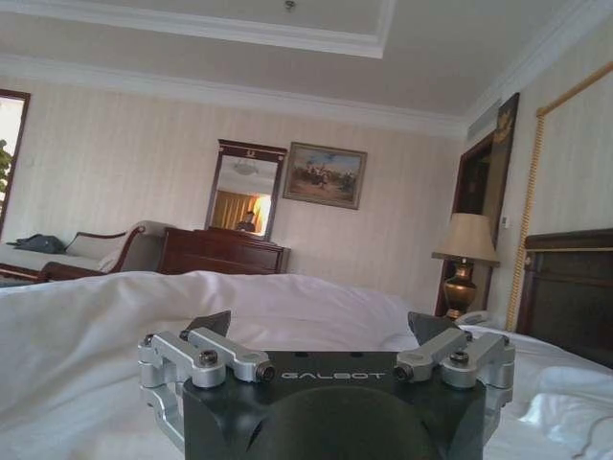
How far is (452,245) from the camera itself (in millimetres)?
2470

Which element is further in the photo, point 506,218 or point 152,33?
point 152,33

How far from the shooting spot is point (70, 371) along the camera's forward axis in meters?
0.482

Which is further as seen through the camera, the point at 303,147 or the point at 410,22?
the point at 303,147

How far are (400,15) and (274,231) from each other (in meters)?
2.262

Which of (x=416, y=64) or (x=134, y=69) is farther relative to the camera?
(x=134, y=69)

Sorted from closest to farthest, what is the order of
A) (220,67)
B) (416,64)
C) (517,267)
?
(517,267)
(416,64)
(220,67)

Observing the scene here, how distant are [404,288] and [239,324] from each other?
3.283 metres

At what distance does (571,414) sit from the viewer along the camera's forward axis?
0.846 metres

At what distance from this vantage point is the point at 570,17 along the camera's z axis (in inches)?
82.80

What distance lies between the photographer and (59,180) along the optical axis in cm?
415.6

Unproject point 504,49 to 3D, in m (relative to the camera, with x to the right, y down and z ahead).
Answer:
(1.404, -1.276, 2.586)

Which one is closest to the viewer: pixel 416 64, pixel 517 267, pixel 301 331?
pixel 301 331

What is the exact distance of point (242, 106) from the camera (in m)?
4.038

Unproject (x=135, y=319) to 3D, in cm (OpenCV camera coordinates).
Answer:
(-25.2, 13.1, 56.5)

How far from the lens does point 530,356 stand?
1.290 meters

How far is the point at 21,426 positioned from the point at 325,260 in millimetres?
3496

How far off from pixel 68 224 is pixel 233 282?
4.139m

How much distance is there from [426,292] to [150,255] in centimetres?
274.5

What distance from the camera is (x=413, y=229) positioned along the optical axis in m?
3.812

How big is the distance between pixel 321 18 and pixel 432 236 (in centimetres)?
225.1

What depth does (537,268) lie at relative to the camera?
1.924 metres

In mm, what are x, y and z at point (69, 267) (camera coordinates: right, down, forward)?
(-1297, 196, 2073)
